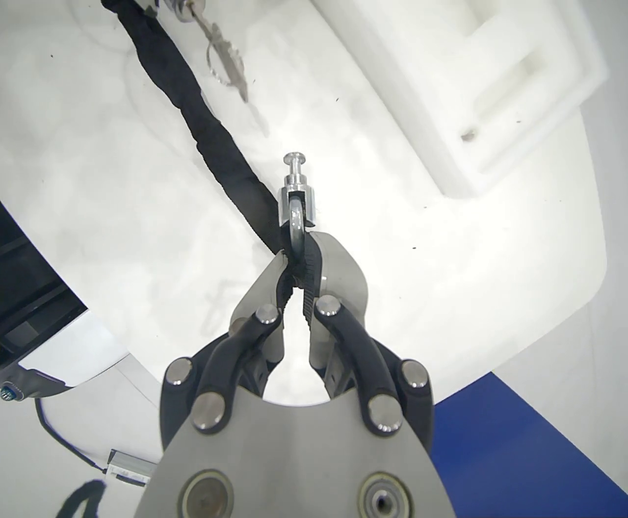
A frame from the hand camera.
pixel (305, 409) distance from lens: 6.1 cm.
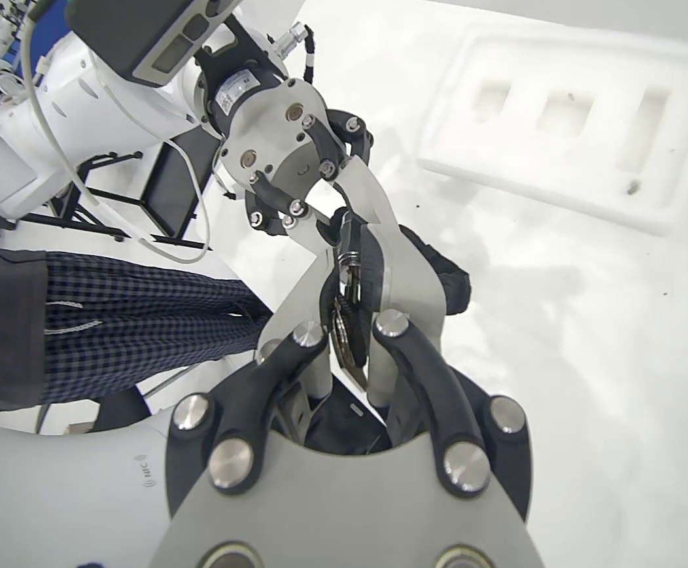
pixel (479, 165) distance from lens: 37.7 cm.
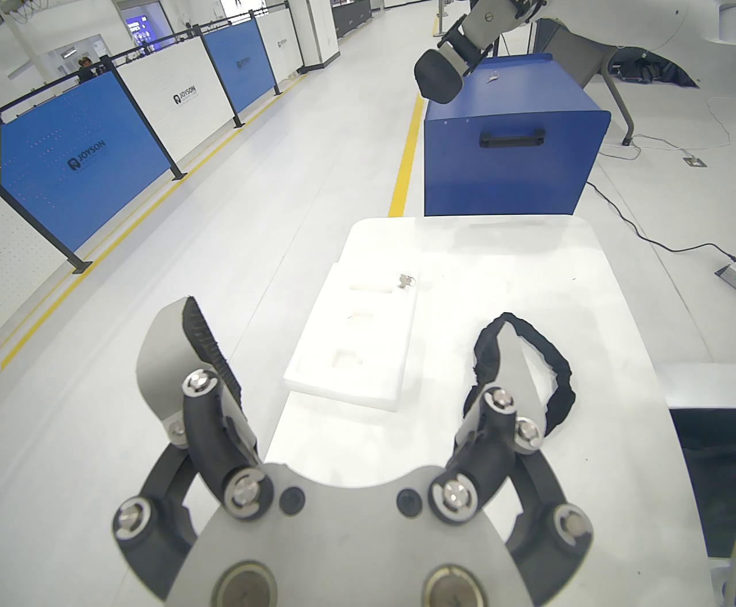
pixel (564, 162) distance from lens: 62.9 cm.
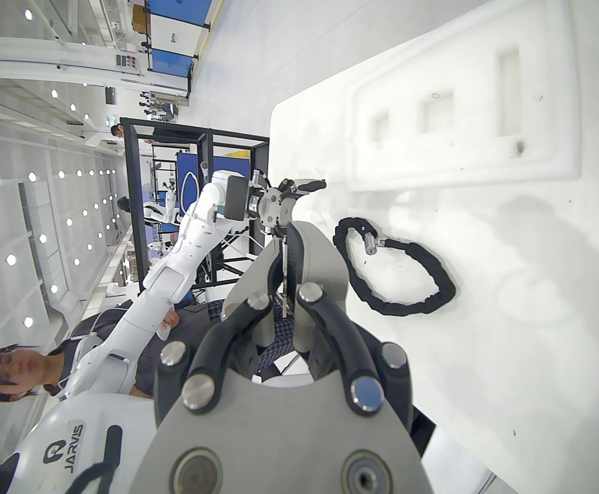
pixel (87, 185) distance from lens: 549.7 cm.
